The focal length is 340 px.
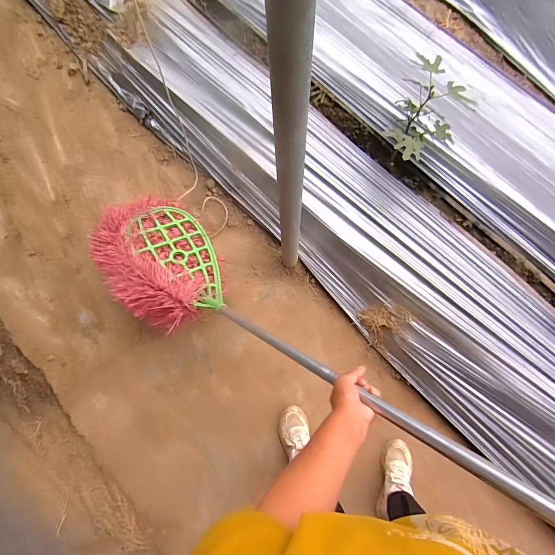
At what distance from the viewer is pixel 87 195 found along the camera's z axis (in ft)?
4.811

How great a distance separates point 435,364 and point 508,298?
1.187 ft

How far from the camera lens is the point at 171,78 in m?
1.402

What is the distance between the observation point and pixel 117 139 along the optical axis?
4.913ft

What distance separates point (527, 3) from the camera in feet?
4.867

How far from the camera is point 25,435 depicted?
131.9cm

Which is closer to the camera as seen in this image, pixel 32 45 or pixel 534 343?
pixel 534 343

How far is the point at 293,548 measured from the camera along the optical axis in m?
0.255

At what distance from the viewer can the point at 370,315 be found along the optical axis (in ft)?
4.156

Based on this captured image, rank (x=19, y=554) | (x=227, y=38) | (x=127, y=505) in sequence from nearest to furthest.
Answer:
(x=19, y=554)
(x=127, y=505)
(x=227, y=38)

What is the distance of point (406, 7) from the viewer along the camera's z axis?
1.665 m

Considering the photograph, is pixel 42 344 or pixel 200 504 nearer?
pixel 200 504

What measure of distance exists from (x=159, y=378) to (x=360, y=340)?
2.585ft

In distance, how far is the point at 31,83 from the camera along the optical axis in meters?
1.574

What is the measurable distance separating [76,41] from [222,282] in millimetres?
1383

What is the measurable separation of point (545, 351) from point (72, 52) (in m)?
2.318

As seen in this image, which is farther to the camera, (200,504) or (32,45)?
(32,45)

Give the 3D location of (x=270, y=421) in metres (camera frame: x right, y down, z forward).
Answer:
(-0.025, 0.543, 1.259)

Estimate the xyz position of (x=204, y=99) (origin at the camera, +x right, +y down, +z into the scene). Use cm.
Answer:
(-29.6, -72.4, 138.9)

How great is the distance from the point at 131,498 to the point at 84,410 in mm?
374

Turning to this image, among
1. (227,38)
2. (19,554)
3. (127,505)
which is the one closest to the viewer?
(19,554)

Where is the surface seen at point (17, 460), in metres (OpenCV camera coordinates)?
(-0.950, 0.672, 1.251)

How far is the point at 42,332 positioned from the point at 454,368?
5.282 feet
